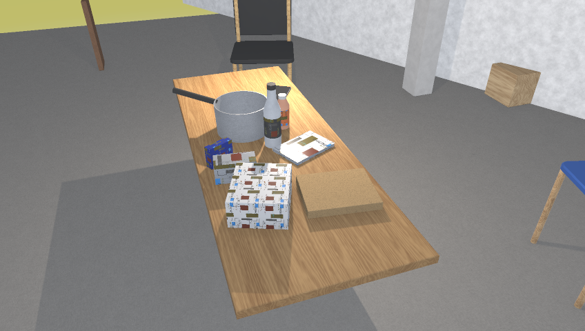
[request] In this picture, how far from the camera is the box near 337,193? Measure in meters. Round it. Tell me briefly.
[reply] 1.3 m, roughly.
[request] In this picture, how far from the camera is the book near 303,147? Measure in meters. Round it. Tell me briefly.
[reply] 1.5 m, roughly.
[request] In this picture, how far from the camera is the pot near 235,105? Measure in meters. Round it. Tell me briefly.
[reply] 1.7 m, roughly.
[request] In this picture, how far from the camera is the spot at pixel 213,152? Measure in meters. Round it. Tell me briefly.
[reply] 1.4 m, roughly.
[request] In this picture, how far from the camera is the spot at pixel 357,181? Measure in meters. Round it. Tell me briefly.
[reply] 1.3 m, roughly.
[request] In this picture, how far from the camera is the spot at pixel 395,186? Measure in meters. Round it. Tell me briefly.
[reply] 2.5 m, roughly.
[request] What's the spatial distance between the pot near 235,105 and the spot at pixel 42,218? Measure in meters. Round it. Tell me briefly.
[reply] They're about 1.4 m apart.
